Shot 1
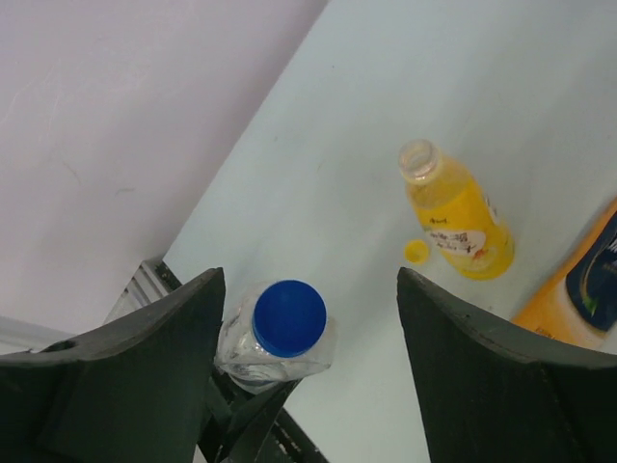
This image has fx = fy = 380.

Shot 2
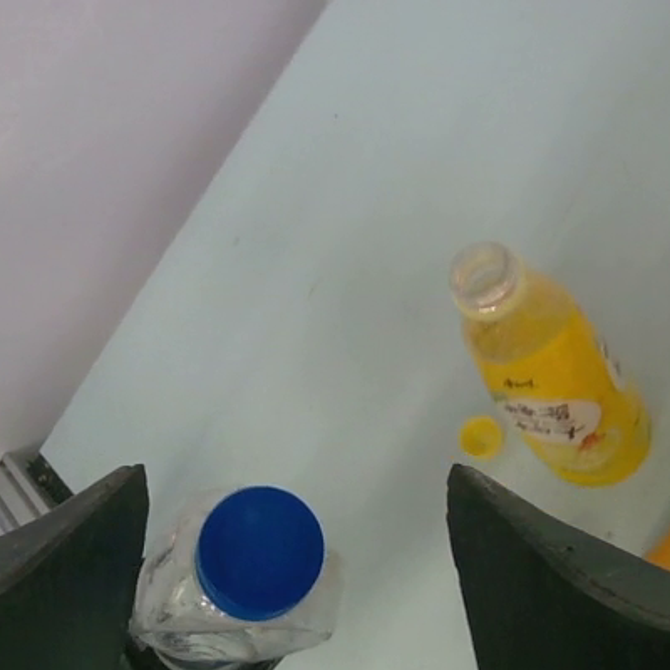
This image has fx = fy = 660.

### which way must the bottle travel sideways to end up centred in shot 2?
left

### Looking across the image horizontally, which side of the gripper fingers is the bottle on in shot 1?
right

